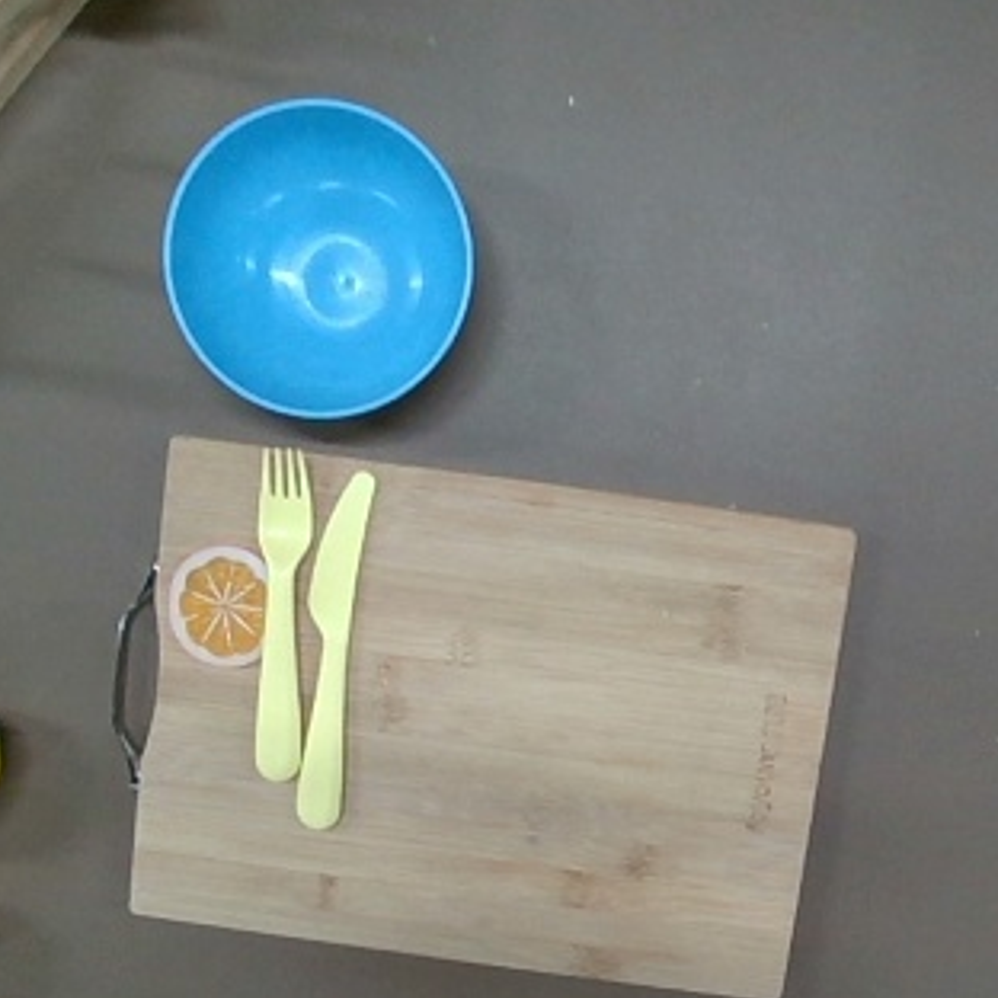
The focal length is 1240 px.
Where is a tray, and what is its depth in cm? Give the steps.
Pixel: (590, 689)
Edge pixels: (162, 674), (817, 767)
Span in the image = √((817 - 162)² + (767 - 674)²) = 662 px
Real span ≈ 32.0 cm
Distance = focal length × real span / span in the image = 1240 × 32.0 / 662 = 59.9 cm
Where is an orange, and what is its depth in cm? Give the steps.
Pixel: (222, 583)
Edge pixels: (215, 548), (215, 663)
Span in the image = 663 - 548 = 115 px
Real span ≈ 5.5 cm
Distance = focal length × real span / span in the image = 1240 × 5.5 / 115 = 59.3 cm
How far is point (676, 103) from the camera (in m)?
0.57
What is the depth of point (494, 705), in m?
0.60
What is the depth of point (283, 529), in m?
0.58
